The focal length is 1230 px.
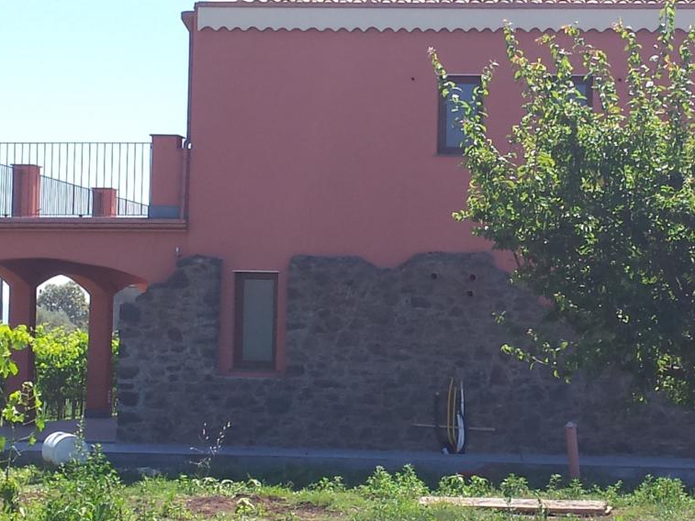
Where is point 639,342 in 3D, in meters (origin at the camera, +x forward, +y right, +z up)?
(7.15, 1.70, -0.48)

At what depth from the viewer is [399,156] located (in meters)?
16.5

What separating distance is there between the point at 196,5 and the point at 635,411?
34.5 ft

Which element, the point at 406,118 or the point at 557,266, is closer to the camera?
the point at 557,266

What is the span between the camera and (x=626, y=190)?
7.16 meters

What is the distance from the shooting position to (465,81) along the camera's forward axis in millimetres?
16276

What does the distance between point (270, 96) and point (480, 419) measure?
514cm

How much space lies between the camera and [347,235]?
54.5 ft

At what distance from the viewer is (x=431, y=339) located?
1623 centimetres

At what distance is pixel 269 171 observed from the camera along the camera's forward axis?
16.7 metres

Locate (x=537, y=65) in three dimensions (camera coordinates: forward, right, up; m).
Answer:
(7.77, 1.21, 1.24)

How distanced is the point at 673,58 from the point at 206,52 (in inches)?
245

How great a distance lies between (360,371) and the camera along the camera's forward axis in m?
16.3

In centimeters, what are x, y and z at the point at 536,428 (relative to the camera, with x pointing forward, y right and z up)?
(1600, 246, -219)

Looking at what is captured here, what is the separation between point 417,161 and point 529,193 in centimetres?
892

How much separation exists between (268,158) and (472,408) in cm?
432

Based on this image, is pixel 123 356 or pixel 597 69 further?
pixel 123 356

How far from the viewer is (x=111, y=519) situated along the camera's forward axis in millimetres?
9552

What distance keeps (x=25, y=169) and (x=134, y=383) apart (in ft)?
12.8

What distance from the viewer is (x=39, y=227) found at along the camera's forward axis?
678 inches

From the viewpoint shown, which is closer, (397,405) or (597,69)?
(597,69)
